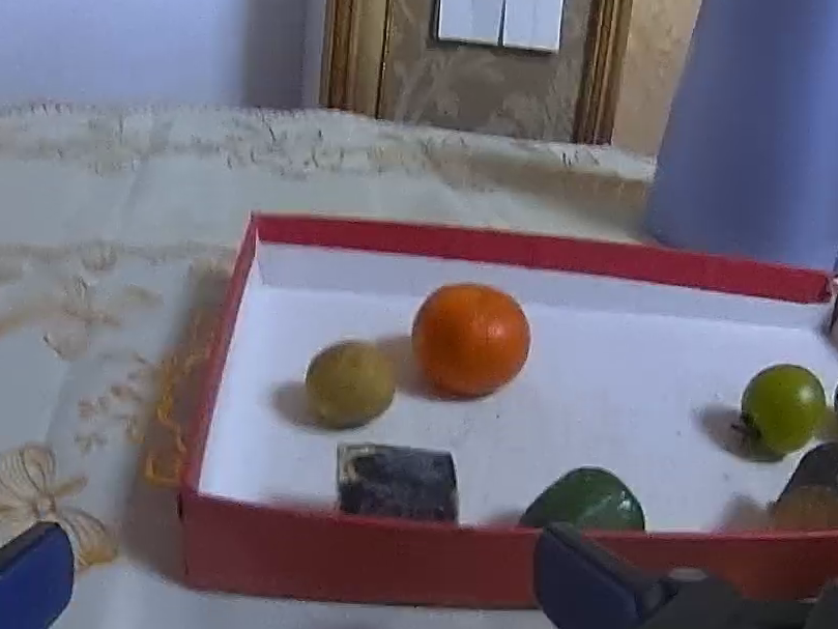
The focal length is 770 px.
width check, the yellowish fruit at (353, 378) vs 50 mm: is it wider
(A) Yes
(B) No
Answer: B
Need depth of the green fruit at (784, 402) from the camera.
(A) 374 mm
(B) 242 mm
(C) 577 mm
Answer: B
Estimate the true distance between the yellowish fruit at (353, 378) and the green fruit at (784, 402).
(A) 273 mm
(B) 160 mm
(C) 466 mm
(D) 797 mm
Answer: B
